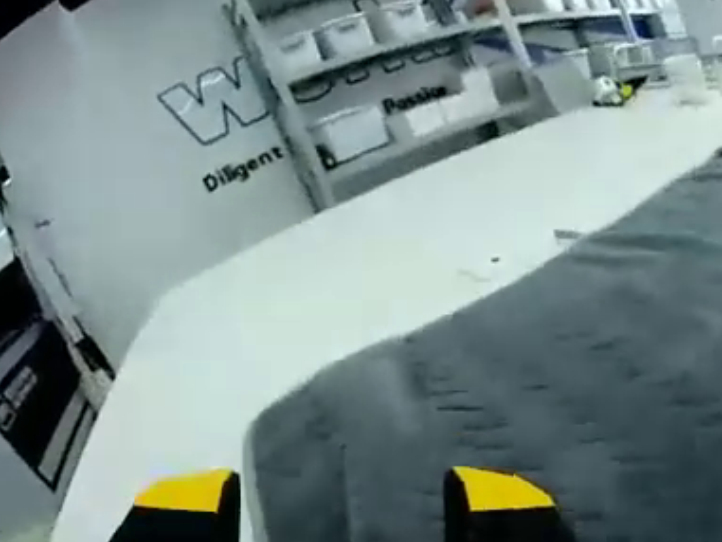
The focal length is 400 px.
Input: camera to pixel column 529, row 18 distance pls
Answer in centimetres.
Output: 216.9 centimetres
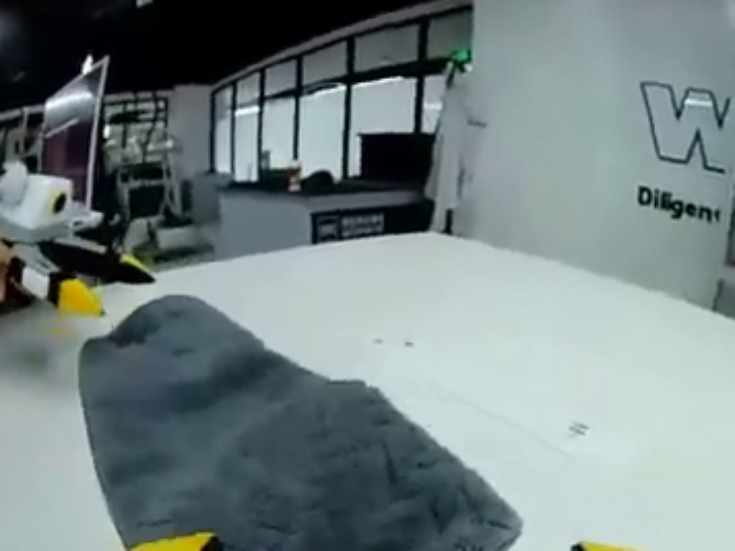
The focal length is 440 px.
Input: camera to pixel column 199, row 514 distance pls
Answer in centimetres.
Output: 17.9 centimetres
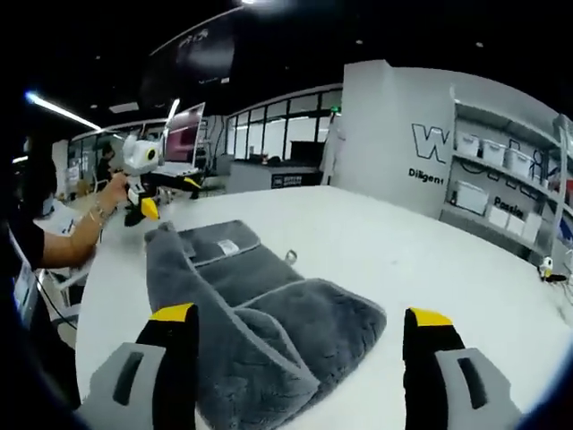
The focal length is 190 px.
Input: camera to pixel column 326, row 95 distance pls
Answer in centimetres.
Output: 326.2 centimetres
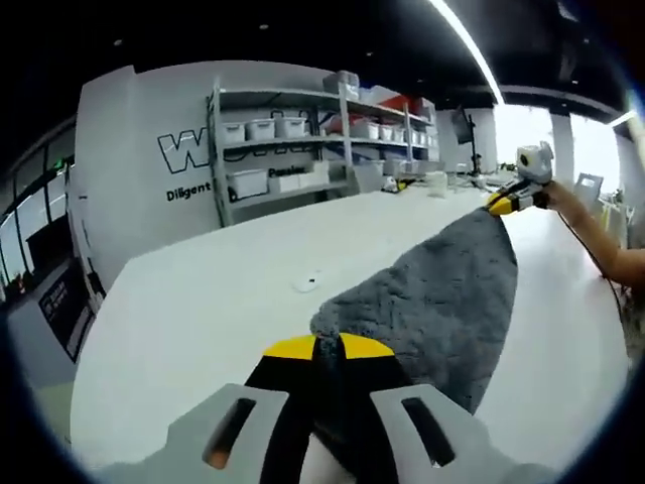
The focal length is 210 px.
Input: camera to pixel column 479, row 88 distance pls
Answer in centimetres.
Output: 310.5 centimetres
